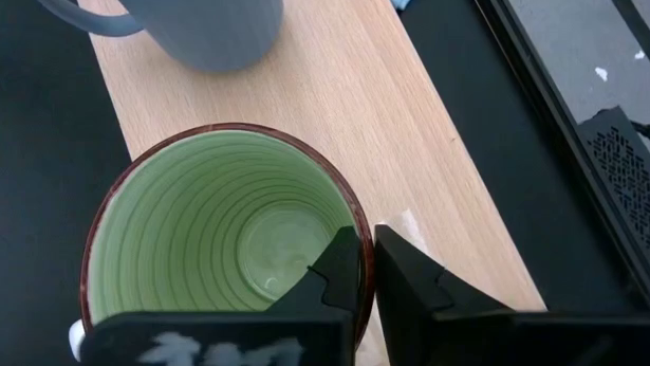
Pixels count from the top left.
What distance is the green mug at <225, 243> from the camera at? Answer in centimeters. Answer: Around 15.6 centimeters.
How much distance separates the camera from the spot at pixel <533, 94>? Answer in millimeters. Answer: Around 374 millimeters.
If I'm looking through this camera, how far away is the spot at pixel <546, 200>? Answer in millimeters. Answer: Around 357 millimeters.
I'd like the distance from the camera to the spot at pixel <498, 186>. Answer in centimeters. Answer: Around 36.3 centimeters.
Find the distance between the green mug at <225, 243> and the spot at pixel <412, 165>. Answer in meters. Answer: Around 0.128 meters.
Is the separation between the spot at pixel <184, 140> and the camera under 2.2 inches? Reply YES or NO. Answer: NO.
